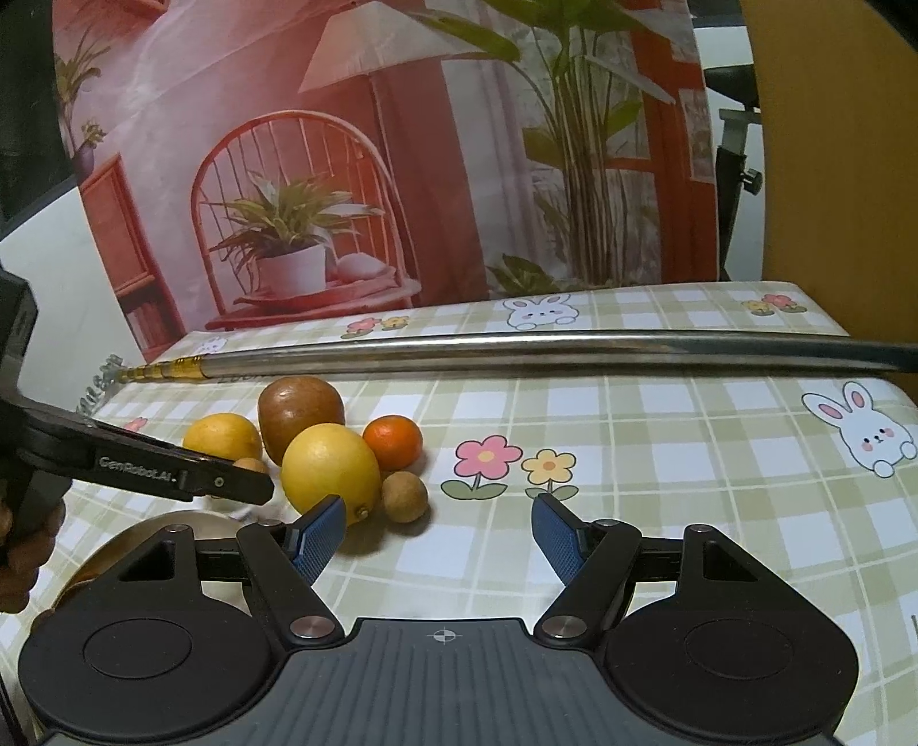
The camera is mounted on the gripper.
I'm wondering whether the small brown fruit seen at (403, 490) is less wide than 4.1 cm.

yes

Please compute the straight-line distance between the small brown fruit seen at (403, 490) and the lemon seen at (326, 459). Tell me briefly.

Approximately 4.4 cm.

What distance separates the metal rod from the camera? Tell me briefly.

Estimated at 24.7 cm.

